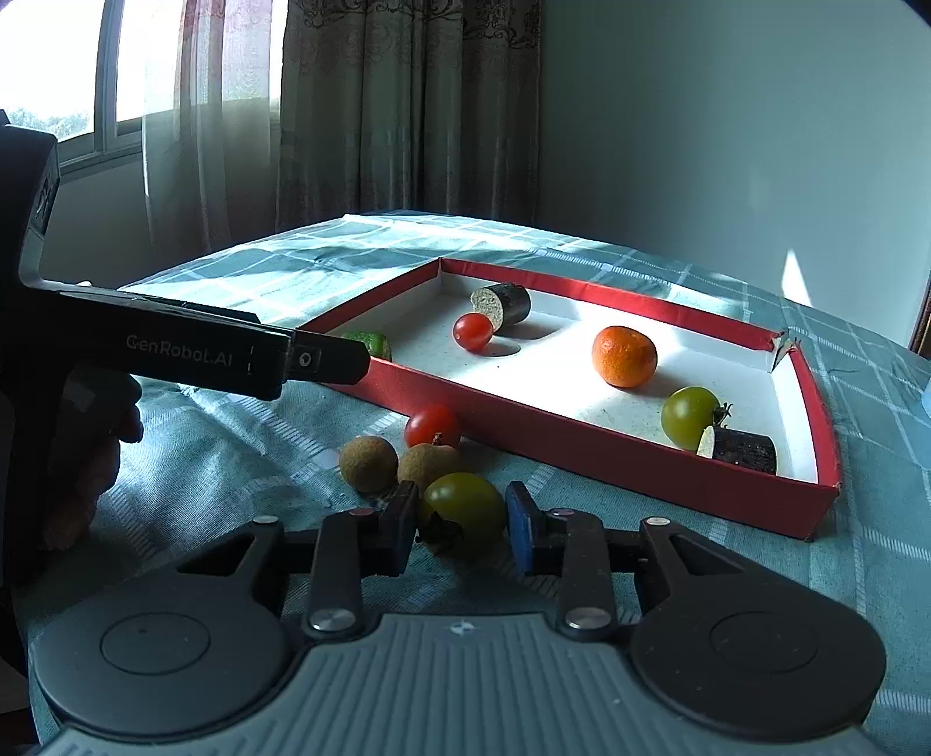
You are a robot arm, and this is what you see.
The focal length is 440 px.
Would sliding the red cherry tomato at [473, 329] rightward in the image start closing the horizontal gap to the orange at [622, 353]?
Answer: Yes.
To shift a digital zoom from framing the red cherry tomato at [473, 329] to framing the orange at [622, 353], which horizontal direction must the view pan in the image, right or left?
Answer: Right.
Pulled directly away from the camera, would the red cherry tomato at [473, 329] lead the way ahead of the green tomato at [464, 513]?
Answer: Yes.
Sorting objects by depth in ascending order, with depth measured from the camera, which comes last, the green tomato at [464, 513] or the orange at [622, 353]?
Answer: The orange.
